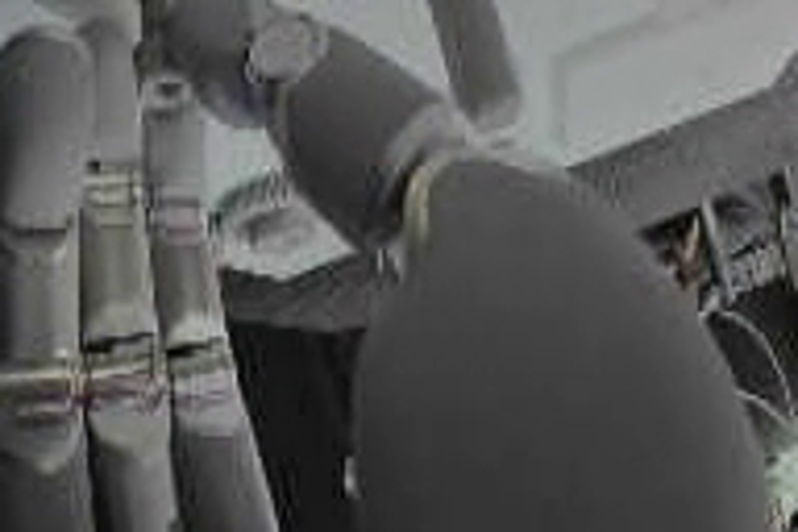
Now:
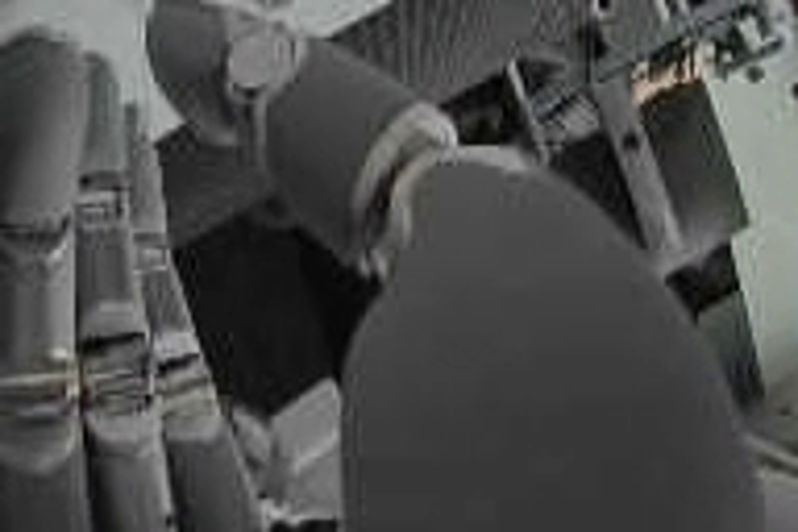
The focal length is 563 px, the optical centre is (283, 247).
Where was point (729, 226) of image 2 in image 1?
out of view
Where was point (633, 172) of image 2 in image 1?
out of view
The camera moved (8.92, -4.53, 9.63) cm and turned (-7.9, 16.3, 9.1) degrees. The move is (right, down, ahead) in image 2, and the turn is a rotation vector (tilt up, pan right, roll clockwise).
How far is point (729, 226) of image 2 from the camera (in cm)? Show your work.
In image 1: out of view, so can't triangulate
Depth by eye ~ 114.1 cm
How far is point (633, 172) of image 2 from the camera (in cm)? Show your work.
In image 1: out of view, so can't triangulate
Depth by eye ~ 107.8 cm
